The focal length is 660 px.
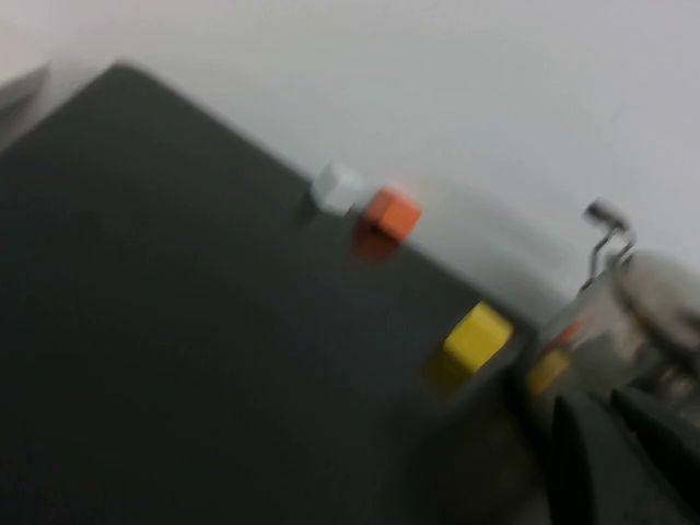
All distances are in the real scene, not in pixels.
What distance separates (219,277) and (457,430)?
197 millimetres

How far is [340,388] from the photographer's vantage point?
1.342 ft

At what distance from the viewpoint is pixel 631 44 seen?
2.024 ft

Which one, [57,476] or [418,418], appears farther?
[418,418]

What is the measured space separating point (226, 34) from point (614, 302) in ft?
1.34

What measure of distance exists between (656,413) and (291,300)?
0.37 m

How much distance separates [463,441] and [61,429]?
0.912 ft

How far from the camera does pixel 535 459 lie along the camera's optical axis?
50.4 centimetres

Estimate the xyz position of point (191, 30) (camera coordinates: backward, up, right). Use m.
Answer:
(-0.608, 0.221, -0.140)

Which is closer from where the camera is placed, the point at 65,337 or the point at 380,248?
the point at 65,337

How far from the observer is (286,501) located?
30.8cm

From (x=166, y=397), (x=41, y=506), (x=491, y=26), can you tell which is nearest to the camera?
(x=41, y=506)

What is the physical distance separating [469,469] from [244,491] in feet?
0.61

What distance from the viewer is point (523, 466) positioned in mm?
481

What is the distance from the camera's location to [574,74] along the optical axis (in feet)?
2.07

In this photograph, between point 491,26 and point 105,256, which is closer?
point 105,256

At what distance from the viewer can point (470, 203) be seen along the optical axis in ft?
2.27

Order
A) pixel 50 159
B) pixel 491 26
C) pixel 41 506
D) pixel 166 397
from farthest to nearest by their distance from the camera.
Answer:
pixel 491 26
pixel 50 159
pixel 166 397
pixel 41 506

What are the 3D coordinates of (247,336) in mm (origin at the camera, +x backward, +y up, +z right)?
(-391, -39, -58)

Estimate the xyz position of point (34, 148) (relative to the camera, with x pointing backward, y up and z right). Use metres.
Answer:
(-0.408, 0.076, -0.190)

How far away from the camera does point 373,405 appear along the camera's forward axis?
1.375ft

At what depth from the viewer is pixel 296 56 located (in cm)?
61.9

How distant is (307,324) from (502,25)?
1.150ft
